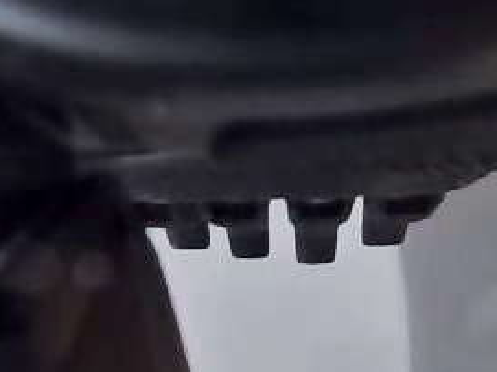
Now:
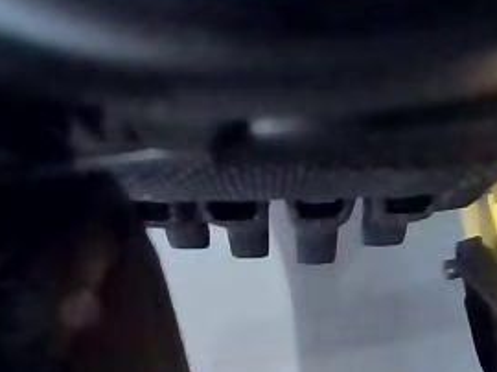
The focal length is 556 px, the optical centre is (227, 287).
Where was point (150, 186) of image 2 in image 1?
on the gripper
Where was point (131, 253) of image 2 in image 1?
on the gripper
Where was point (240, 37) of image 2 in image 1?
on the gripper
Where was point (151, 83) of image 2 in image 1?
on the gripper
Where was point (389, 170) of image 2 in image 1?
on the gripper
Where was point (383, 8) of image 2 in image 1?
on the gripper
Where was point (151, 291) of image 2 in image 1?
on the gripper
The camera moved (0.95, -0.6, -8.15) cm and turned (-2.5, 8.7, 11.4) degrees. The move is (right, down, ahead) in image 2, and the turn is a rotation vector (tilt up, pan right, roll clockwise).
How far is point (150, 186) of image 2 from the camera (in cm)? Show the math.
Match in image 1: it moves with the camera, so can't triangulate
Estimated depth ≈ 7.3 cm
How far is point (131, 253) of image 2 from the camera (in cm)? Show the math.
Match in image 1: it moves with the camera, so can't triangulate
Estimated depth ≈ 7.0 cm
